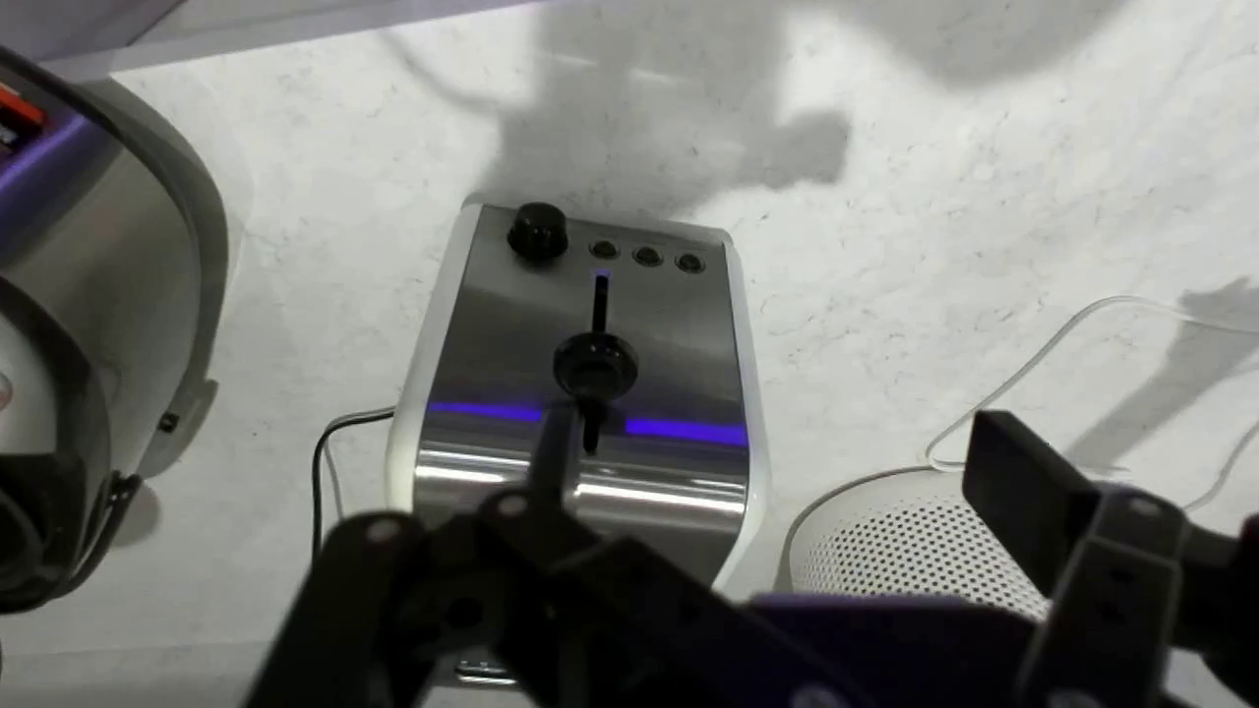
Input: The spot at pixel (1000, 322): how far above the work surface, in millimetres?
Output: roughly 0 millimeters
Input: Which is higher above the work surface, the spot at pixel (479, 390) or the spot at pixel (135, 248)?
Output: the spot at pixel (479, 390)
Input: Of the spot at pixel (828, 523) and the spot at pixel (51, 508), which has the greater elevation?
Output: the spot at pixel (51, 508)
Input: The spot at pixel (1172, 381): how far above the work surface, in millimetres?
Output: roughly 0 millimeters
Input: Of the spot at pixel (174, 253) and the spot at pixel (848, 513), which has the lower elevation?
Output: the spot at pixel (848, 513)
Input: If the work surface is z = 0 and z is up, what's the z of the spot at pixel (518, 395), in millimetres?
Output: roughly 150 millimeters
